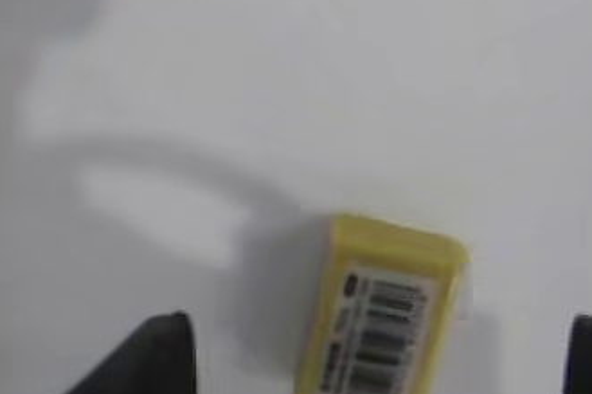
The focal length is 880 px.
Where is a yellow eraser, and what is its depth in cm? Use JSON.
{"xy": [376, 324], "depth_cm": 14.0}
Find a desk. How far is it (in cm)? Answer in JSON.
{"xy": [502, 15], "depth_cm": 14.0}
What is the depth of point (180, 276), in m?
0.148
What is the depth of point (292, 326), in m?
0.151
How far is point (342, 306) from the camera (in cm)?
14.0
